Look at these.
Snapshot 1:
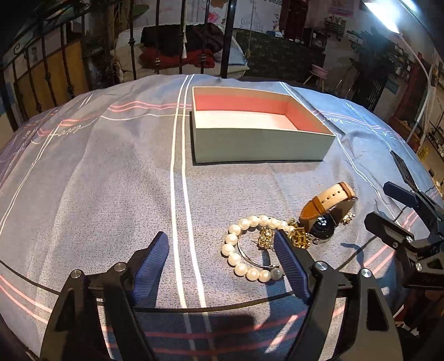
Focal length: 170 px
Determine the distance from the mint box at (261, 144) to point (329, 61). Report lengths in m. About 3.455 meters
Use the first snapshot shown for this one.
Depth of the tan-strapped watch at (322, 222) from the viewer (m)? About 0.148 meters
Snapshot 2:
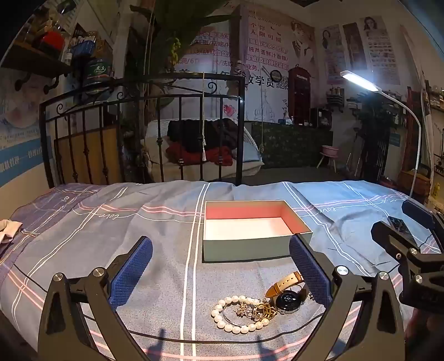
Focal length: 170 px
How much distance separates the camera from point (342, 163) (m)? About 2.578 meters
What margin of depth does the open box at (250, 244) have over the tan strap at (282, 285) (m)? About 0.095 meters
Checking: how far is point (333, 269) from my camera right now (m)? About 0.063 meters
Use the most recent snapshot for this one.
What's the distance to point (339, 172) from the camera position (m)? About 2.525 meters
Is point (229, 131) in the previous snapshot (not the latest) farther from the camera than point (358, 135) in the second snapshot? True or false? False
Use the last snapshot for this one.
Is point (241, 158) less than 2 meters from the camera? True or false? True
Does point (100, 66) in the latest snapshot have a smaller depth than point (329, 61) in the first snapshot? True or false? True
